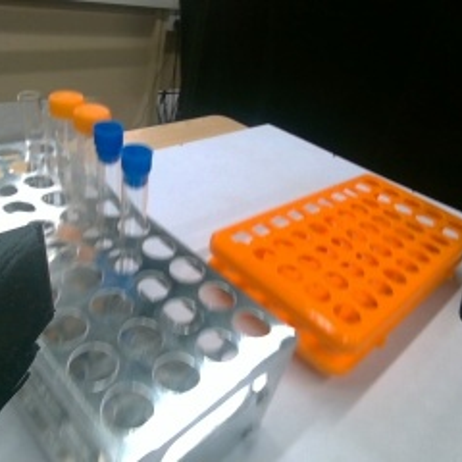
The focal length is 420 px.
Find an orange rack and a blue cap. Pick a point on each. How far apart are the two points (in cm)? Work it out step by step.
Orange rack: pixel (339, 258), depth: about 30.2 cm
Blue cap: pixel (108, 129), depth: about 22.1 cm
Offset across the image: about 16.4 cm
Depth offset = 30.2 - 22.1 = 8.1 cm
Total distance = sqrt(offset across the image^2 + depth offset^2) = sqrt(16.4^2 + 8.1^2) = 18.3 cm
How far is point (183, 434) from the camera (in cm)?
15.1
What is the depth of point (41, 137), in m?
0.292
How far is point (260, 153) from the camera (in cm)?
57.2
